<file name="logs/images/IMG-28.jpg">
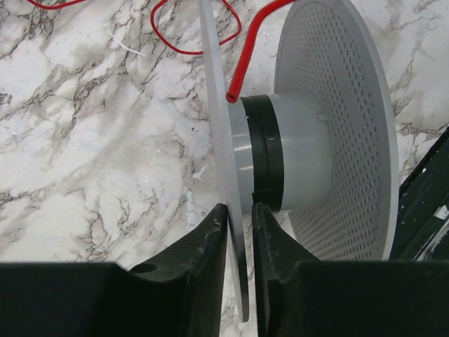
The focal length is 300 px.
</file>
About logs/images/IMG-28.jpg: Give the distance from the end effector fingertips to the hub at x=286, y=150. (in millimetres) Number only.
46
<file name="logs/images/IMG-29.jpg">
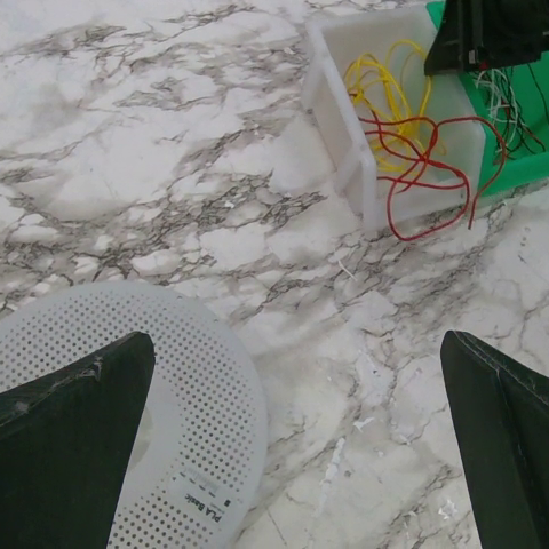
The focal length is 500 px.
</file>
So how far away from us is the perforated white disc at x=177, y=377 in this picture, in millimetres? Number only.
320
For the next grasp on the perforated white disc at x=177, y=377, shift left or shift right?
left
